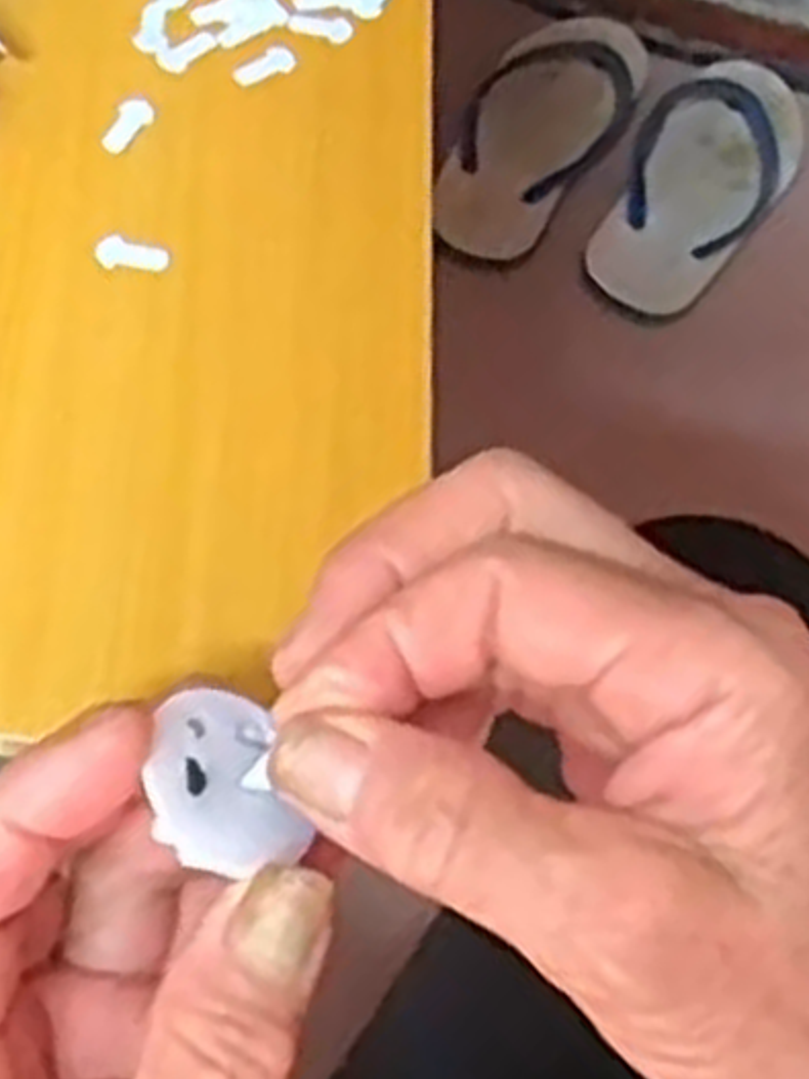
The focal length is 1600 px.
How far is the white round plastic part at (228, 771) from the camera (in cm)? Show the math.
Endpoints: (230, 691), (231, 881)
Real size ≈ 3.2 cm
Apparent size = sqrt((231 - 230)^2 + (881 - 691)^2) = 190 px
Distance = focal length * real size / apparent size = 1600 * 3.2 / 190 = 26.9 cm
